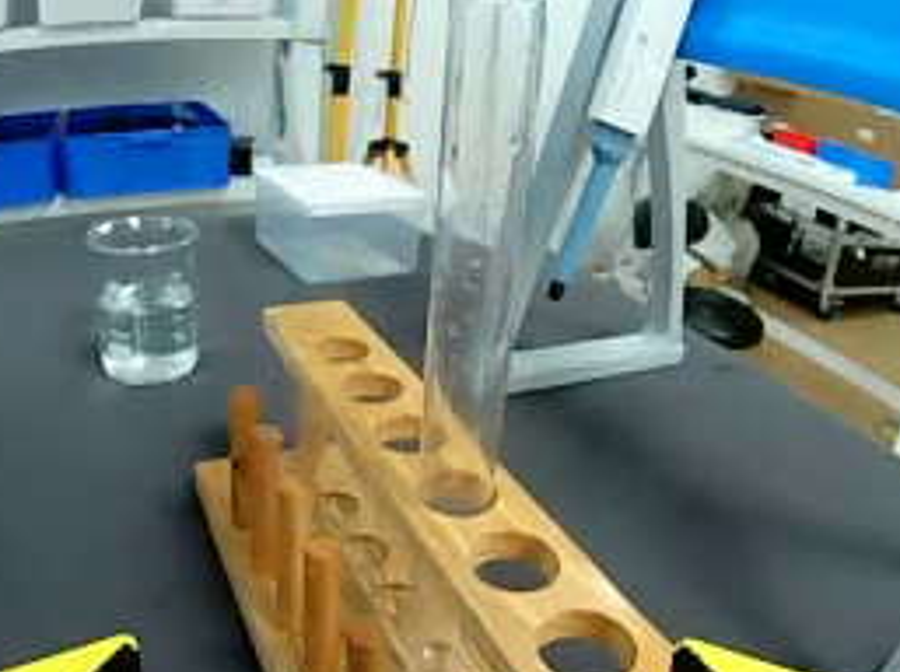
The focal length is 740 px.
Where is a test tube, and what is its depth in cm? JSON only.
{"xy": [478, 288], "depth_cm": 16.1}
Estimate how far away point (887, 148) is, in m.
2.503
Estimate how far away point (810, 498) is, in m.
0.350
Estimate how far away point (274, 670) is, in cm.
22.4
